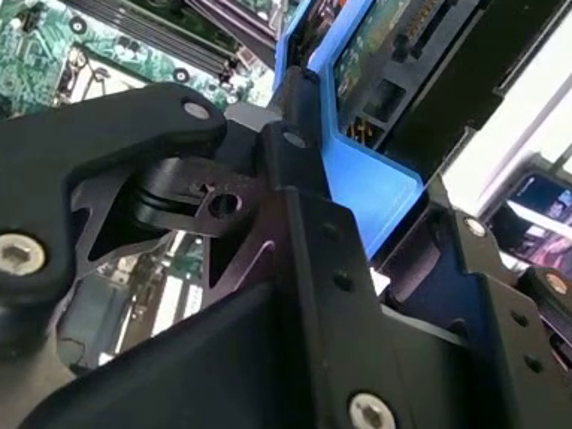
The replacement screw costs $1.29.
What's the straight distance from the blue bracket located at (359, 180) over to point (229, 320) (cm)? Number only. 6.2
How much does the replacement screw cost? It costs $1.29.
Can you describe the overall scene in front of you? Black mechanical gripper parts with metal screws fill much of the view, reaching towards an angular coloured part. Behind them are circuit boards and other electronic components. A bright white area and what looks like a lit screen are visible on the right.
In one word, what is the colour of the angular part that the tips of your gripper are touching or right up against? Blue
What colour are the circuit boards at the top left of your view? The circuit boards at the top left are green.
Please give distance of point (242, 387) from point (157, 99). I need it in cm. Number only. 5.7
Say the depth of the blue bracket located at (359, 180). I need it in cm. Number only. 13.2
